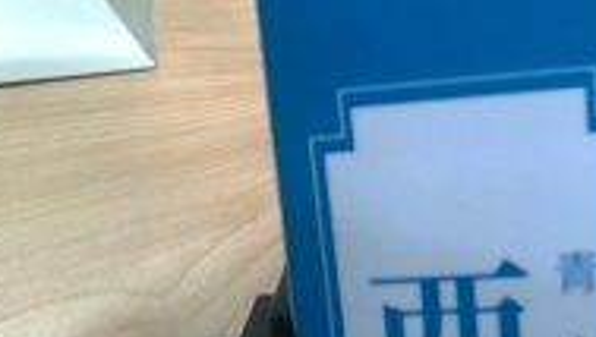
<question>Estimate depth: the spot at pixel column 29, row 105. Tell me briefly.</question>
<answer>25.5 centimetres or so.</answer>
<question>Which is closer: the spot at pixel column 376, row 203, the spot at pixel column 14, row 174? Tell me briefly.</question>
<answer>It looks like the spot at pixel column 376, row 203 is nearer.</answer>
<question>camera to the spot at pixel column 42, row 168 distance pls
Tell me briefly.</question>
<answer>Looks like 24.0 centimetres.</answer>
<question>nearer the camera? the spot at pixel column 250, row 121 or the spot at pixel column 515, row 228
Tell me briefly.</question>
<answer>the spot at pixel column 515, row 228</answer>
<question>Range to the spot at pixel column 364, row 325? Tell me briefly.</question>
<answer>The camera is 6.0 centimetres from the spot at pixel column 364, row 325.</answer>
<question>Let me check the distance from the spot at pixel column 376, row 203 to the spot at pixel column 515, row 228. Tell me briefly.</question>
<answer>I get 1.2 centimetres.</answer>
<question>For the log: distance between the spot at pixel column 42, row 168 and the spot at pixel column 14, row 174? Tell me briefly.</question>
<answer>roughly 1.0 centimetres</answer>
